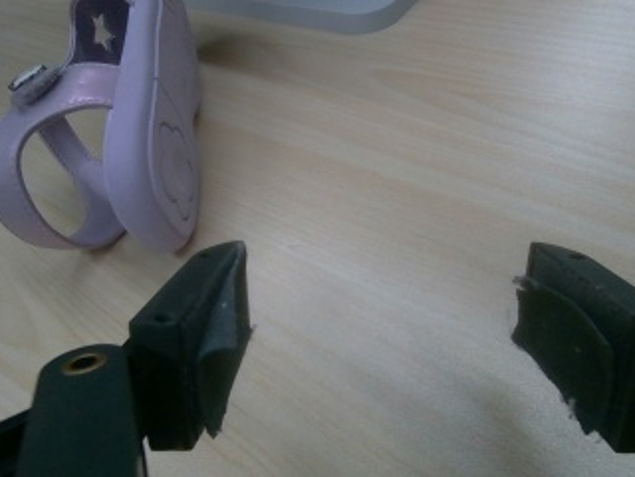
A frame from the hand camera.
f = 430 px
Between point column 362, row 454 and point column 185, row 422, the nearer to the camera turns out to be point column 185, row 422.
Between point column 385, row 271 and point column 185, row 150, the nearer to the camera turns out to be point column 385, row 271.
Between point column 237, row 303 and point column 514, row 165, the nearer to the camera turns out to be point column 237, row 303.
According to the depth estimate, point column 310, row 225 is 6.8 in from the camera.
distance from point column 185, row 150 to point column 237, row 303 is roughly 4.3 in
